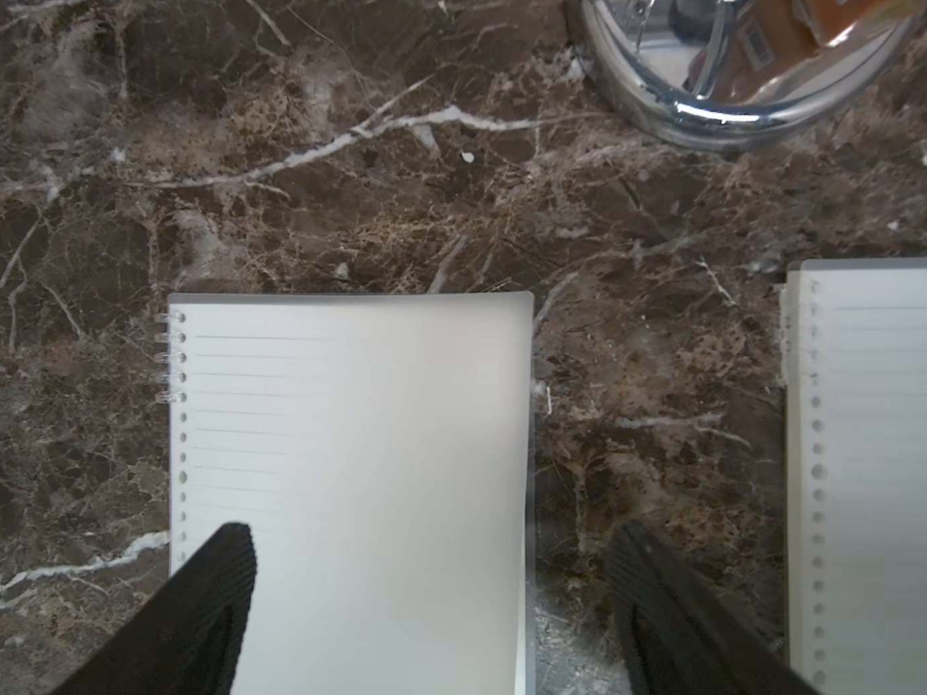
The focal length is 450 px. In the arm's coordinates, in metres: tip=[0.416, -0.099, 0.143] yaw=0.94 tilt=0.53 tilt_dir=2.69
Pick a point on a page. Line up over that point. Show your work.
Page: pixel (351, 414)
Going straight down, the gripper lands at: (457, 418)
Error right in the picture ~ -0.051 m
Error up in the picture ~ 0.001 m
Picture right, in the arm's axes = (cos(yaw), sin(yaw)) = (cos(0.94), sin(0.94)) = (0.590, 0.808)
Picture up, in the arm's axes = (-sin(yaw), cos(yaw)) = (-0.808, 0.590)
Move = error right * picture right + error up * picture up = -0.051 * (0.590, 0.808) + 0.001 * (-0.808, 0.590) = (-0.031, -0.041) m
Goal = tip + move = (0.416, -0.099) + (-0.031, -0.041) = (0.385, -0.140) m
Distance to move = sqrt((-0.031)**2 + (-0.041)**2) = 0.051 m
Lined up already (within 0.02 m)? 0.051 >= 0.02, so no
